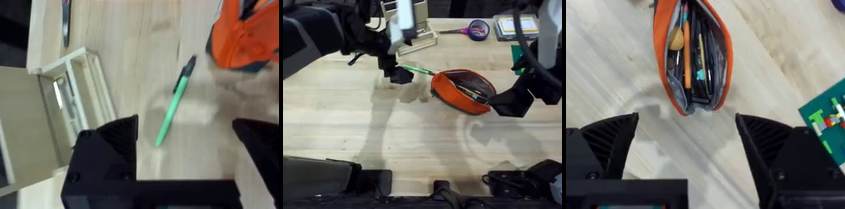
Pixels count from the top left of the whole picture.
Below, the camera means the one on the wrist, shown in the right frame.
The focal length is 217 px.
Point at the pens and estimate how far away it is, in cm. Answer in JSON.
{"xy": [686, 52], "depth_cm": 37.1}
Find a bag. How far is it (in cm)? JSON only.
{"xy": [661, 37], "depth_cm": 31.1}
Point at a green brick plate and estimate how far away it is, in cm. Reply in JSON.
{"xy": [839, 116], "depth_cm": 43.9}
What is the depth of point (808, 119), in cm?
45.0
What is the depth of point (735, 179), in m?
0.450
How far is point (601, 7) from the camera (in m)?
0.381
